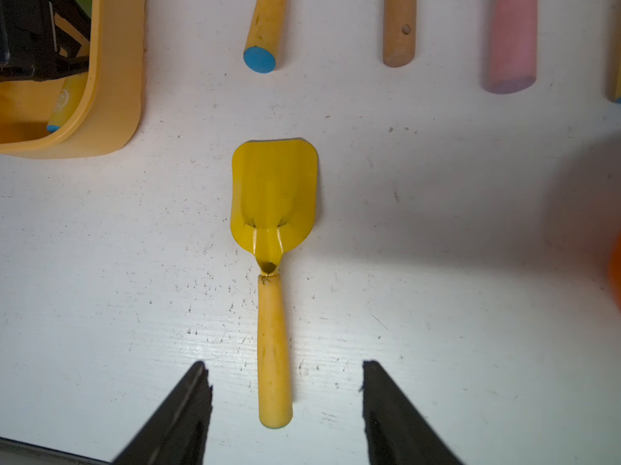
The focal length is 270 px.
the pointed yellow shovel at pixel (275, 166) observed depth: 21cm
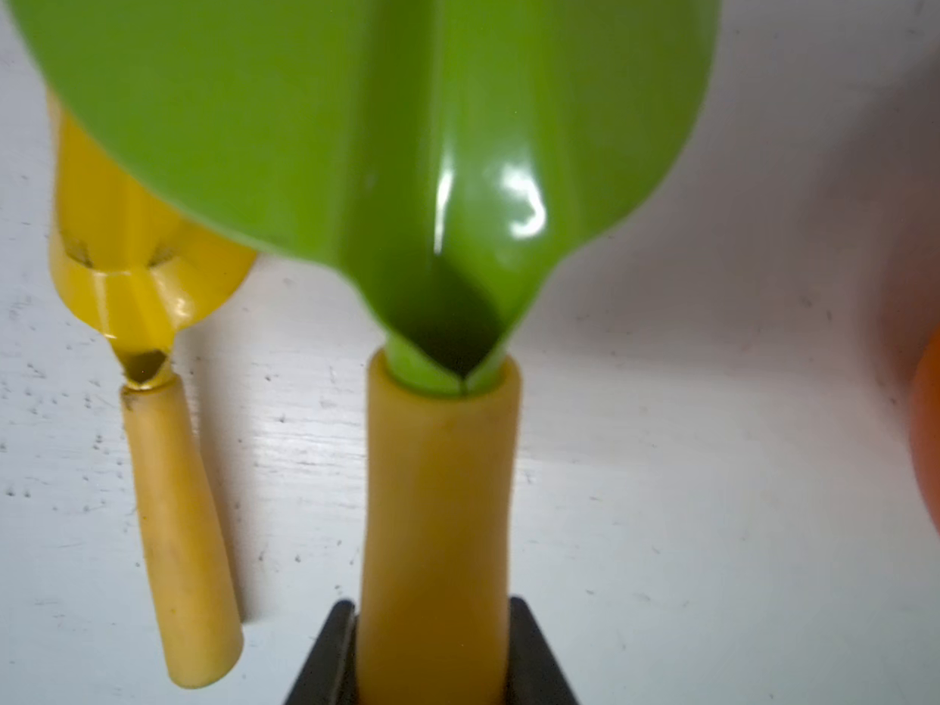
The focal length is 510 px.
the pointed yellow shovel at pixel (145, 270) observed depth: 14cm
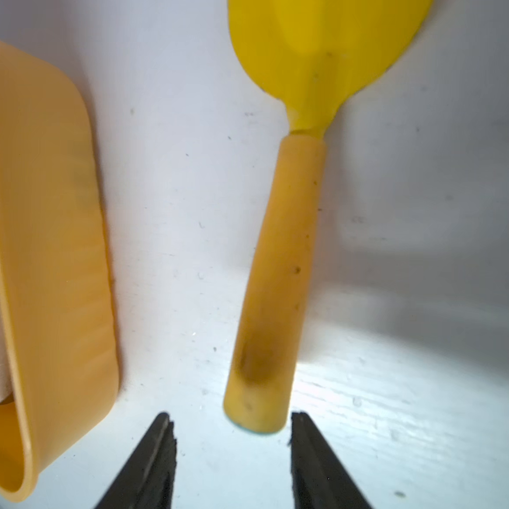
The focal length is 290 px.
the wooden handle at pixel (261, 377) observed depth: 10cm
